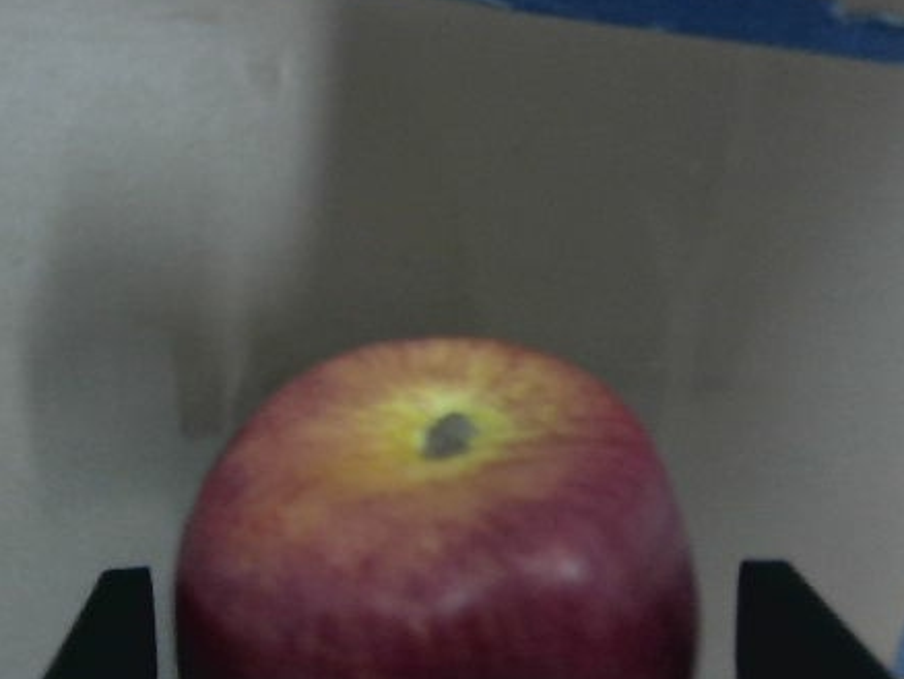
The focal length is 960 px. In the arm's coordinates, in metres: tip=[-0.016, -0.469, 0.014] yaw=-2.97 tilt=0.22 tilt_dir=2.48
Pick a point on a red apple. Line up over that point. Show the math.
Red apple: at (434, 543)
Where the gripper would land: (438, 586)
Offset right in the picture ≈ -0.004 m
Offset up in the picture ≈ 0.018 m
Picture right, in the arm's axes = (cos(yaw), sin(yaw)) = (cos(-2.97), sin(-2.97)) = (-0.985, -0.171)
Picture up, in the arm's axes = (-sin(yaw), cos(yaw)) = (0.171, -0.985)
Move = offset right · picture right + offset up · picture up = -0.004 · (-0.985, -0.171) + 0.018 · (0.171, -0.985) = (0.007, -0.017) m
New position = tip + move = (-0.016, -0.469) + (0.007, -0.017) = (-0.009, -0.486) m
Length of the move = √(0.007² + (-0.017)²) = 0.018 m
Already lined up (within 0.02 m)? 0.018 < 0.02, so yes
